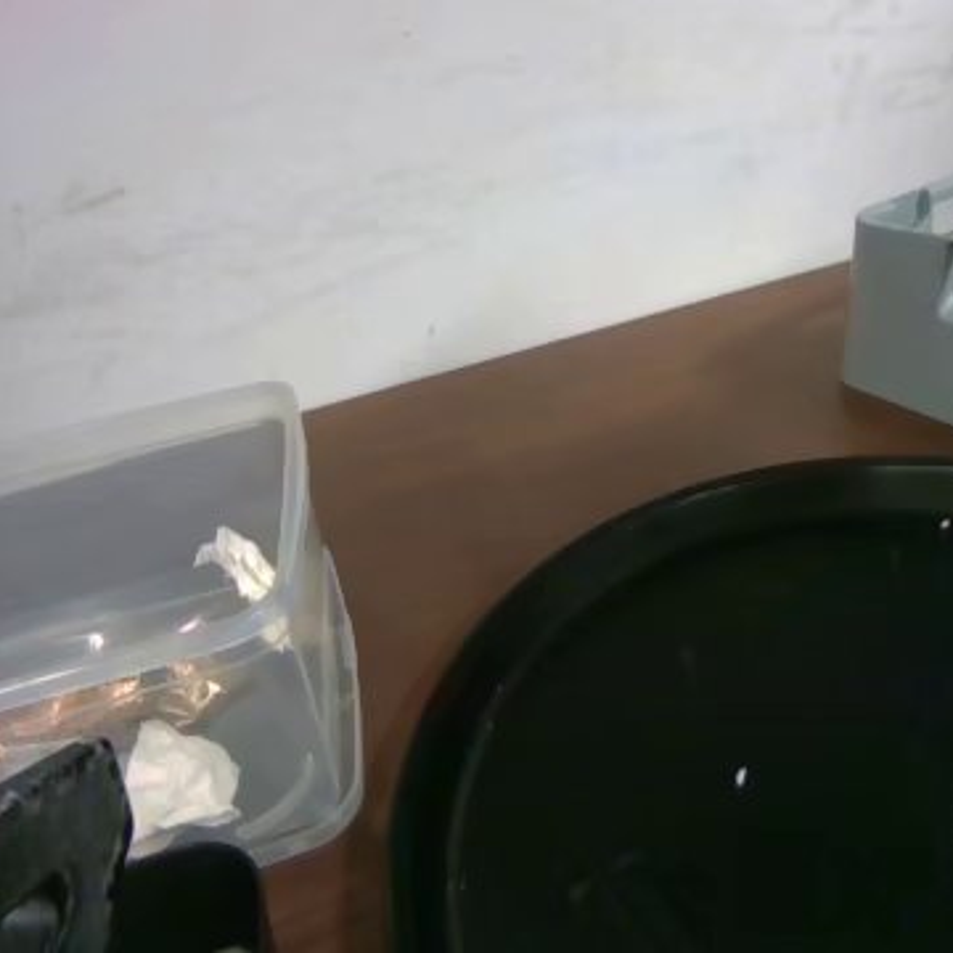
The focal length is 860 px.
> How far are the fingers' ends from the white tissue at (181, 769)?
23.9 cm
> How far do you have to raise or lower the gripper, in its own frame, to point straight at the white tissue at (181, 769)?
14.3 cm down
